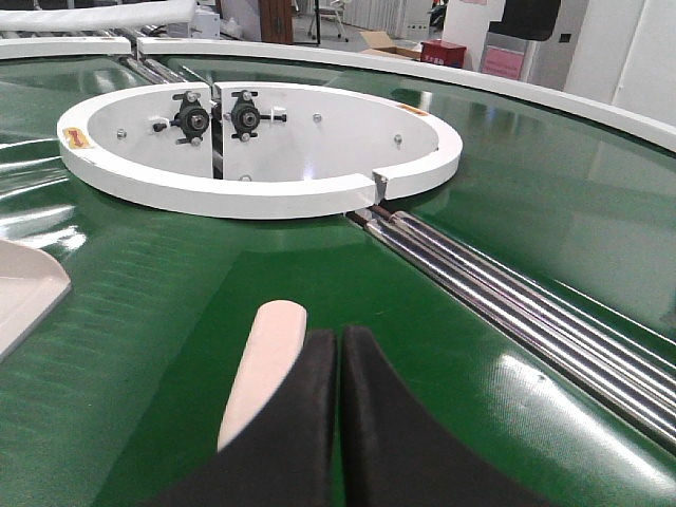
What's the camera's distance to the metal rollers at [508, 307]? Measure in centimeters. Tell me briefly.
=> The range from the camera to the metal rollers at [508, 307] is 52.0 centimeters.
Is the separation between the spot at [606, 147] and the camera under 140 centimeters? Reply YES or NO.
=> YES.
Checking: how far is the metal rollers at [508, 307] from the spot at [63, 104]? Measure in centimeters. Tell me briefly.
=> The estimated distance from the spot at [63, 104] to the metal rollers at [508, 307] is 88.4 centimeters.
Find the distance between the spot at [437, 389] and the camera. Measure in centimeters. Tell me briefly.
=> The z-distance from the camera to the spot at [437, 389] is 40.7 centimeters.
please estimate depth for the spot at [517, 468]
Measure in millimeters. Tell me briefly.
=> The depth of the spot at [517, 468] is 350 millimeters.
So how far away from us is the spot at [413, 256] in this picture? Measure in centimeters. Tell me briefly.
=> The distance from the camera to the spot at [413, 256] is 59.9 centimeters.
